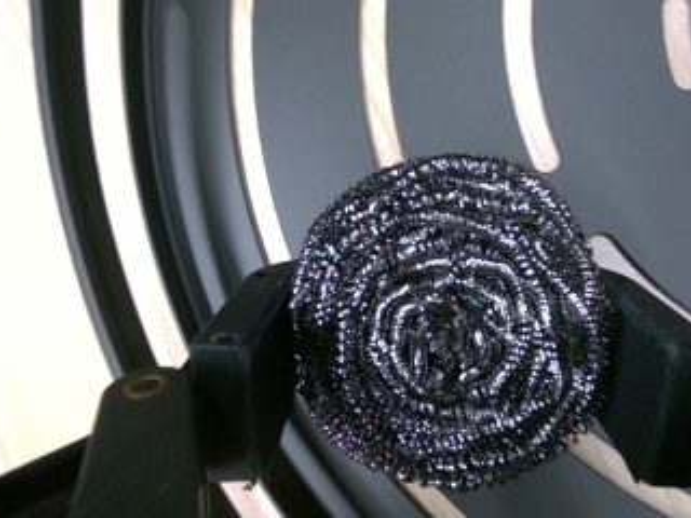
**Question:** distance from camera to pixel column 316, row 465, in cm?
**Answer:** Roughly 13.5cm

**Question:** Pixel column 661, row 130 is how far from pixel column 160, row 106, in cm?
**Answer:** Roughly 14.4cm

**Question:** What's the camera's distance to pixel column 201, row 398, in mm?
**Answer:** Roughly 69mm

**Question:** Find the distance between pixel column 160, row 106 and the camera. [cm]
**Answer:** Roughly 14.9cm

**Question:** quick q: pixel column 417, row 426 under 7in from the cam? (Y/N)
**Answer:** Y

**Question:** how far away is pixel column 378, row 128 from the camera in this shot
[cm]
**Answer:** Roughly 13.4cm

